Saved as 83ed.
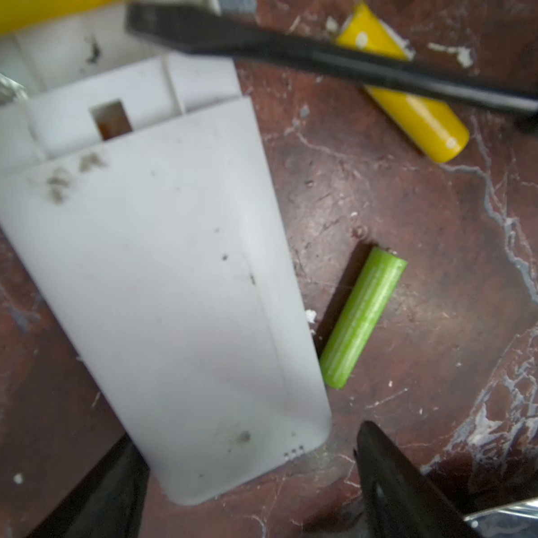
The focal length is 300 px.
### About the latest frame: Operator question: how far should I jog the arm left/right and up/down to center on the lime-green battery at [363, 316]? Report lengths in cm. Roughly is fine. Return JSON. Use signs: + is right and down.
{"right_cm": 3, "down_cm": -4}

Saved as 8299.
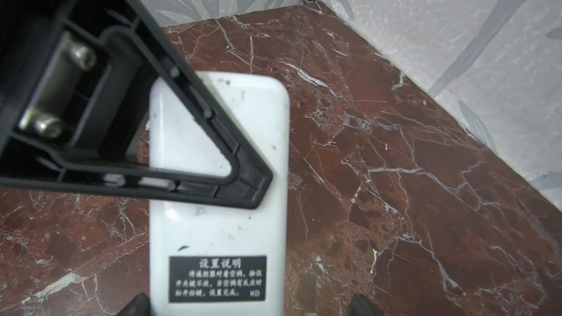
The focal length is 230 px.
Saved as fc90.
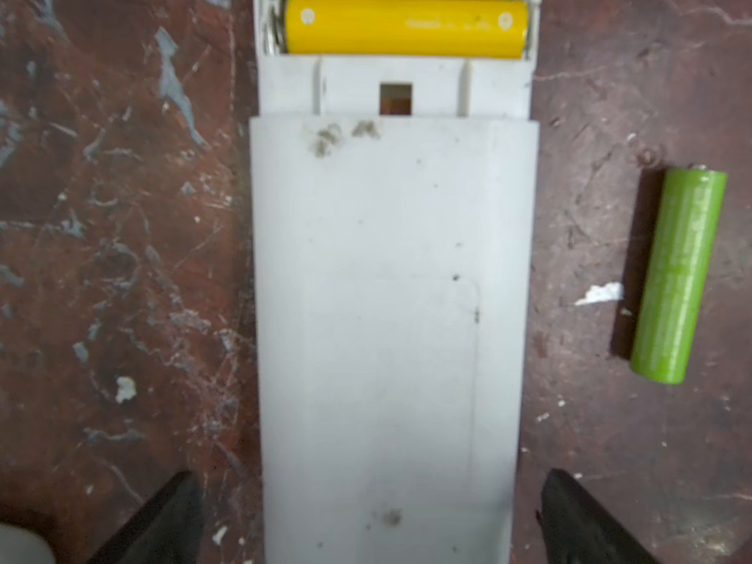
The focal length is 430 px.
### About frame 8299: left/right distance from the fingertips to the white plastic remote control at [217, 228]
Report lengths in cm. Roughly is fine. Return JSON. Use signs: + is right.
{"right_cm": -1}

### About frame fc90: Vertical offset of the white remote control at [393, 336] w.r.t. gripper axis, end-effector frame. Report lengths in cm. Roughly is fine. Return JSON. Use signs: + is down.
{"down_cm": -4}

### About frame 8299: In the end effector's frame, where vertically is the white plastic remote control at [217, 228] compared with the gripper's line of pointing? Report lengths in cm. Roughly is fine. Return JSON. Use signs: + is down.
{"down_cm": -3}

